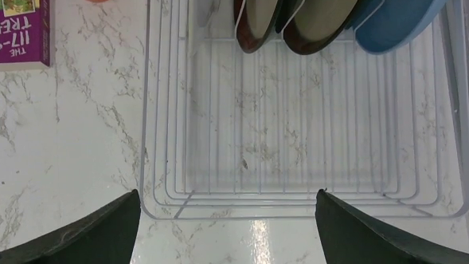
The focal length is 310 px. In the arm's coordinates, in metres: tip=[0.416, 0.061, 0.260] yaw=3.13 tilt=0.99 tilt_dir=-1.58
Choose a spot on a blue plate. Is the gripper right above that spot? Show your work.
Blue plate: pixel (405, 2)
Spot straight below the gripper: (228, 196)
Gap right in the picture: about 0.173 m
Gap up in the picture: about 0.186 m
Picture right, in the arm's axes = (cos(yaw), sin(yaw)) = (cos(3.13), sin(3.13)) = (-1.000, 0.012)
Picture up, in the arm's axes = (-sin(yaw), cos(yaw)) = (-0.012, -1.000)
Move = gap right * picture right + gap up * picture up = 0.173 * (-1.000, 0.012) + 0.186 * (-0.012, -1.000) = (-0.175, -0.184) m
Target = tip + move = (0.416, 0.061) + (-0.175, -0.184) = (0.241, -0.123) m
Length of the move = sqrt((-0.175)^2 + (-0.184)^2) = 0.254 m
Lined up (within 0.02 m)? 0.254 >= 0.02, so no
